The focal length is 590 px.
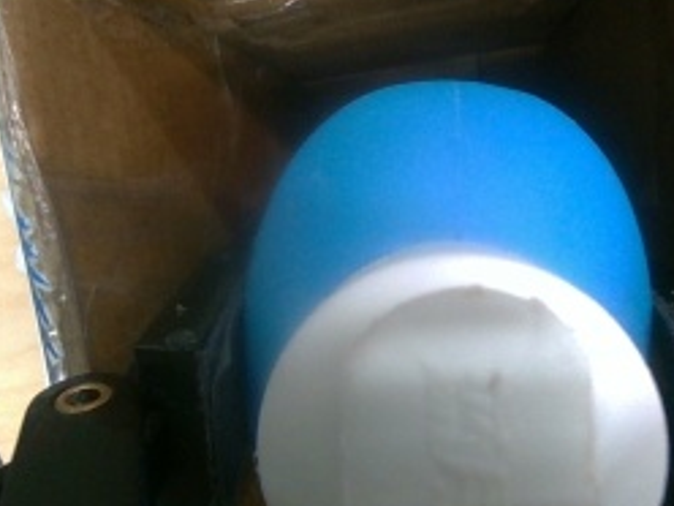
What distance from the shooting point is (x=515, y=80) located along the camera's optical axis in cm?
21.3

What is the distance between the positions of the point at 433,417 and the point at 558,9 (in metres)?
0.145

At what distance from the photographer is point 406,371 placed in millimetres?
61

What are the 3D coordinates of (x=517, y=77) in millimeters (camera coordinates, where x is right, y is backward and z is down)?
(66, -212, -64)

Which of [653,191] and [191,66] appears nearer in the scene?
[653,191]

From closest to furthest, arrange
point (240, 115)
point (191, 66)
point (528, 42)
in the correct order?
point (191, 66) → point (240, 115) → point (528, 42)

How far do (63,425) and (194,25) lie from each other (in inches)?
3.59

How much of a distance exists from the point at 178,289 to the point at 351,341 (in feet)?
0.121

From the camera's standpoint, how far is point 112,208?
0.312 ft

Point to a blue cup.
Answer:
(449, 208)

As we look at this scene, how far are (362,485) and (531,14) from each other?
0.498ft

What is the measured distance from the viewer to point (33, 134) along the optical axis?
0.080 metres

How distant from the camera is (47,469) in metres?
0.064

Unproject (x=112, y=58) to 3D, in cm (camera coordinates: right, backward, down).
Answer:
(-3.7, -9.9, -3.2)

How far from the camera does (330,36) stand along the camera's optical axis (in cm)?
16.6

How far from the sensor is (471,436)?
61mm

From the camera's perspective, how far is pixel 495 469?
0.060m

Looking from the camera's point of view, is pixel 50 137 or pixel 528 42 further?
pixel 528 42
